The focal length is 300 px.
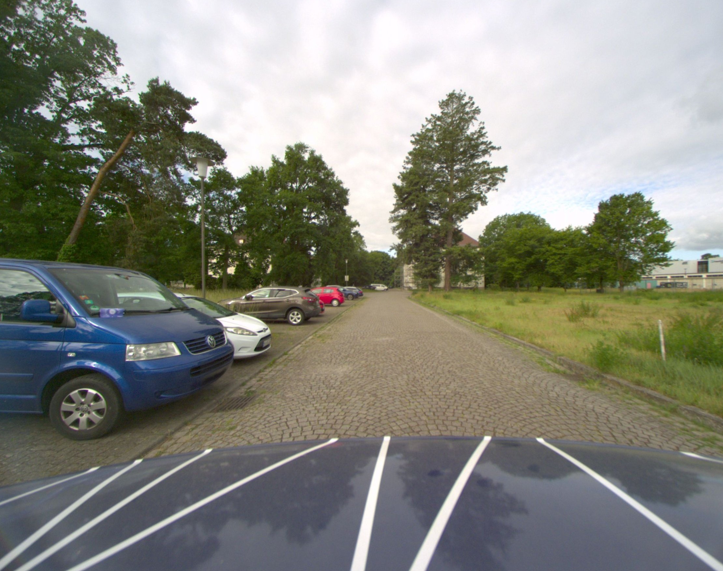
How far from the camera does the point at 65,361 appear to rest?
3318 millimetres

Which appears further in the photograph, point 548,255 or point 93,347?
point 548,255

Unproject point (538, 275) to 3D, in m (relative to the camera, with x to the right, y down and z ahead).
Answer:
(28.63, -1.58, 45.02)

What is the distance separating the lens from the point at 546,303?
21.2m

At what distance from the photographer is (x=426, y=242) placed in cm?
4300

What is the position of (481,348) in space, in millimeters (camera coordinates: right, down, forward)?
(3343, 1712, 7847)

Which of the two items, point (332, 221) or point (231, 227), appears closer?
point (231, 227)

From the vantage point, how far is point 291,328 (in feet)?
40.2

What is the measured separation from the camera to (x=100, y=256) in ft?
99.4

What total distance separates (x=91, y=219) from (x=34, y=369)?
3530 centimetres

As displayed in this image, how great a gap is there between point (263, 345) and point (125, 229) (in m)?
28.6

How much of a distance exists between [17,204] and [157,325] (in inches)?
1387

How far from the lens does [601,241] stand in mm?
28949

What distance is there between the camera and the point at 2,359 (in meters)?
3.36

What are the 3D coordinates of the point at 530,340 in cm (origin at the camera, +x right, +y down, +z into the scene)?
(478, 154, 786)

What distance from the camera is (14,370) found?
333 centimetres

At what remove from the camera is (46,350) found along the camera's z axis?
334 centimetres

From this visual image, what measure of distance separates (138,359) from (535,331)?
10390 millimetres

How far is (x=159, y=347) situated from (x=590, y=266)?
133ft

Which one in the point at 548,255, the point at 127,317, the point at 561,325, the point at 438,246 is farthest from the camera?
the point at 438,246

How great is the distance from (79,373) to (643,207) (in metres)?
43.1

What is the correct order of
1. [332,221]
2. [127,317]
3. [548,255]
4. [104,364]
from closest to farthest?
[104,364] < [127,317] < [548,255] < [332,221]

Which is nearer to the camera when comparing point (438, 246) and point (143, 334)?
point (143, 334)
